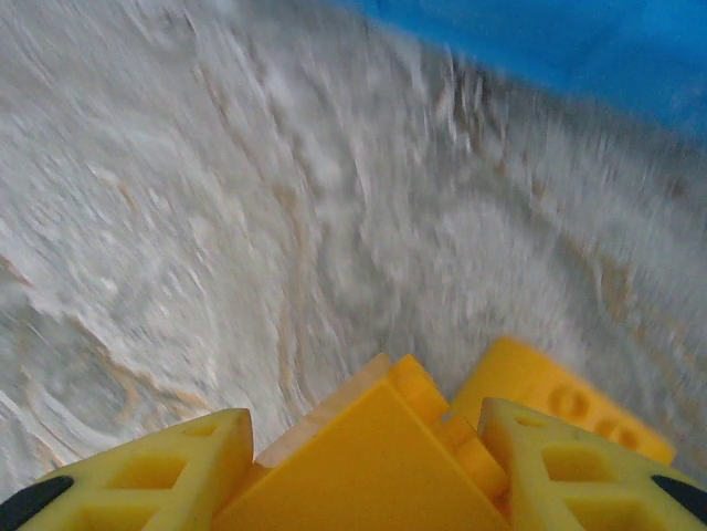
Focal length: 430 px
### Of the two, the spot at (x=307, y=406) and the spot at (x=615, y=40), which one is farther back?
The spot at (x=307, y=406).

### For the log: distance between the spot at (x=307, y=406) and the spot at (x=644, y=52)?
14 cm.

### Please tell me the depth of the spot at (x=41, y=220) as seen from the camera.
16 cm.

